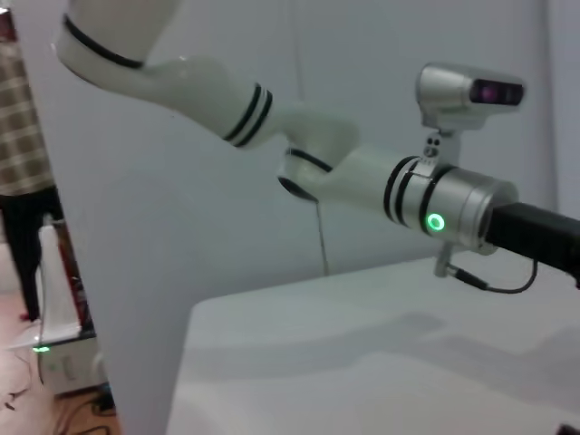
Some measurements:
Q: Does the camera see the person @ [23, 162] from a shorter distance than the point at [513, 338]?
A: no
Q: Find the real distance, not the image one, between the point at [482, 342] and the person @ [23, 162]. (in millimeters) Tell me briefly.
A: The straight-line distance between the point at [482, 342] and the person @ [23, 162] is 1565 mm.
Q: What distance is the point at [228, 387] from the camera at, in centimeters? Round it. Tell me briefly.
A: The point at [228, 387] lies at roughly 59 cm from the camera.
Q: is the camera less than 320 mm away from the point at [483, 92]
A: no
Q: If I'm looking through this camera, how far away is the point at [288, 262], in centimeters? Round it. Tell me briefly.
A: The point at [288, 262] has a depth from the camera of 87 cm.
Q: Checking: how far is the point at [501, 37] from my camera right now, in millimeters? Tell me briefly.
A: Seen from the camera, the point at [501, 37] lies at a depth of 826 mm.
